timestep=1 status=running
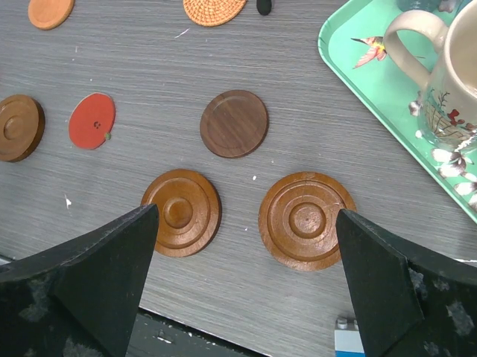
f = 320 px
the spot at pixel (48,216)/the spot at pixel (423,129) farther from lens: The spot at pixel (48,216)
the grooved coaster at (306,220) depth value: 356 mm
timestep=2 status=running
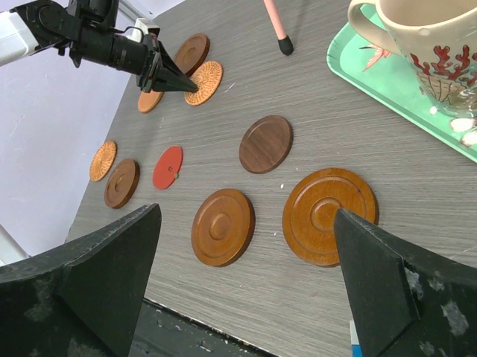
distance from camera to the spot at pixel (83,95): 873 mm
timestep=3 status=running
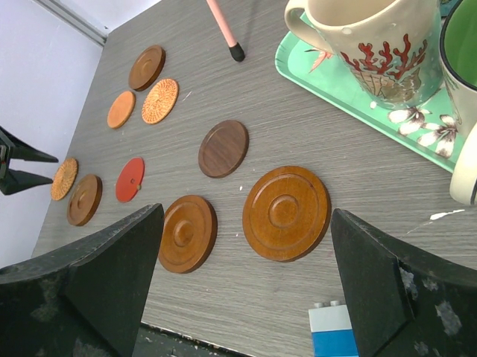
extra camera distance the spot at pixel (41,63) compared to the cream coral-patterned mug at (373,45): 628 mm
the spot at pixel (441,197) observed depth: 276 mm
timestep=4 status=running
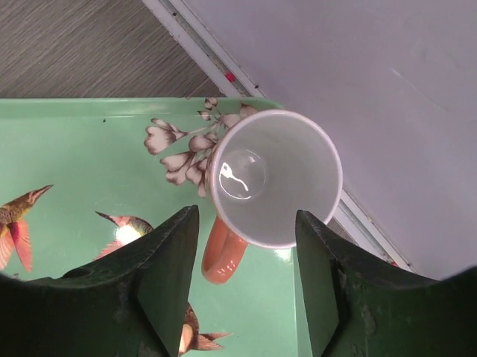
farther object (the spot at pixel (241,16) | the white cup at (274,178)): The white cup at (274,178)
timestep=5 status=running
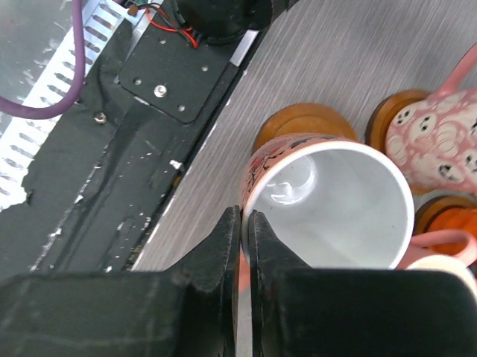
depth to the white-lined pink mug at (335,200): 187 mm
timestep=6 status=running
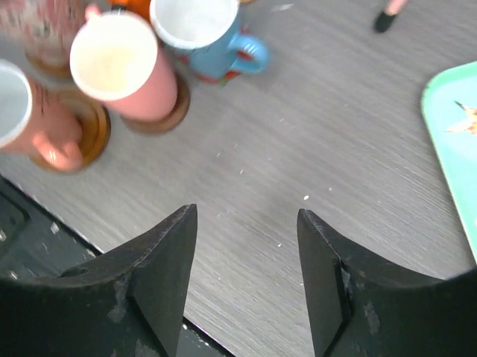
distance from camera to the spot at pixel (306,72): 387 mm
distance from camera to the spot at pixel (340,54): 385 mm
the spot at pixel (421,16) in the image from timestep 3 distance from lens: 222 mm
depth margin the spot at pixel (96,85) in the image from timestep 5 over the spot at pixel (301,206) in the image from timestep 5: 55 mm
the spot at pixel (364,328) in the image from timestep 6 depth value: 64 mm
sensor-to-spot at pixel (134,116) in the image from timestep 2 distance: 773 mm
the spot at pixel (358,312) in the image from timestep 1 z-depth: 119 mm
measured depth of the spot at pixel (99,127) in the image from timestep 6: 397 mm
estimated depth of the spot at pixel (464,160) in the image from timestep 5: 227 mm
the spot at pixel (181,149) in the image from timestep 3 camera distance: 534 mm
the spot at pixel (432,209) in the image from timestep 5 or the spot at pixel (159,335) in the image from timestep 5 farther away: The spot at pixel (432,209) in the image from timestep 5
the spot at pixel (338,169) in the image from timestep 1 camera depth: 361 mm
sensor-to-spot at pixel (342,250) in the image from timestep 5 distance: 172 mm
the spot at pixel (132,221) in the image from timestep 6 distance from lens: 386 mm
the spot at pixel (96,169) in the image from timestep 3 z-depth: 694 mm
